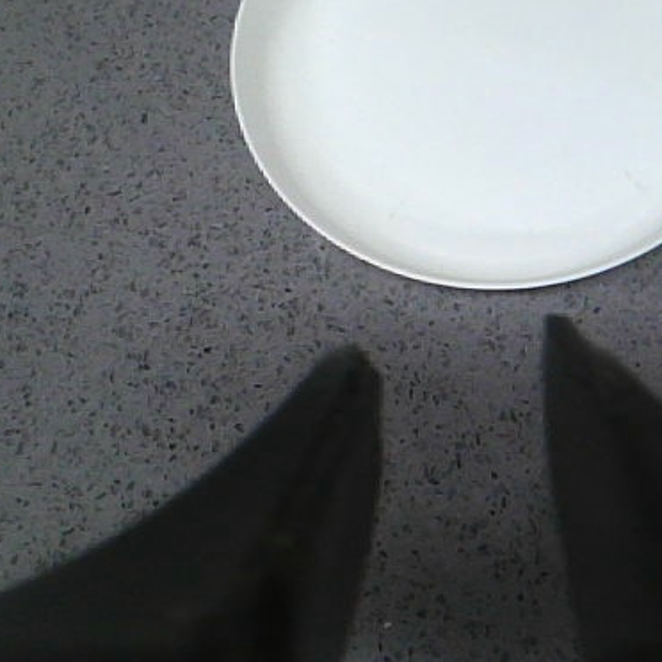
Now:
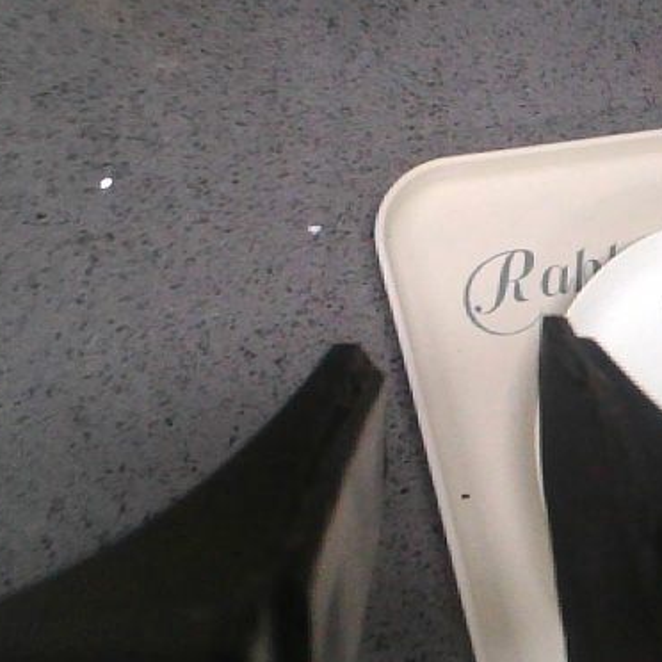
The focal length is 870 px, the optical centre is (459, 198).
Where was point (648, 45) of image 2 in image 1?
out of view
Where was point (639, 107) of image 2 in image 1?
out of view
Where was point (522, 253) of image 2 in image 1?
out of view
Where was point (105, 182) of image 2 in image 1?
out of view
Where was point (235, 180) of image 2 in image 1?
out of view
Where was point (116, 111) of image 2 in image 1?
out of view
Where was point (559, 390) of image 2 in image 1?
on the gripper
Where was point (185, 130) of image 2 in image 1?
out of view
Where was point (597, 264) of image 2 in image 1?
out of view
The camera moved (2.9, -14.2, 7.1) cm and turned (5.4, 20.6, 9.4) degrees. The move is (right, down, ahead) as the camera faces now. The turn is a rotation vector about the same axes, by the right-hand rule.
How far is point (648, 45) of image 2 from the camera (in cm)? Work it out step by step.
Match in image 1: out of view, so can't triangulate
Depth by eye ≈ 39.5 cm
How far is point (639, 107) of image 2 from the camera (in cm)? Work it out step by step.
Match in image 1: out of view, so can't triangulate
Depth by eye ≈ 37.5 cm
